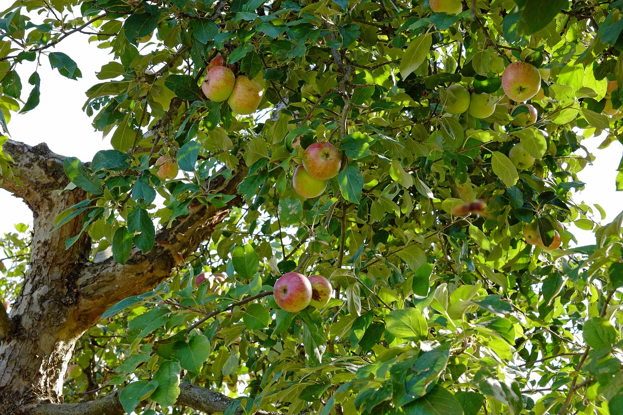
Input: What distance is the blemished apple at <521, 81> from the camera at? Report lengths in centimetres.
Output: 129 cm
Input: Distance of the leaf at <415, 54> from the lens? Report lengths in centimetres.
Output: 120 cm
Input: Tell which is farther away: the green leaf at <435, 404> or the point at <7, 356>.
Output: the point at <7, 356>
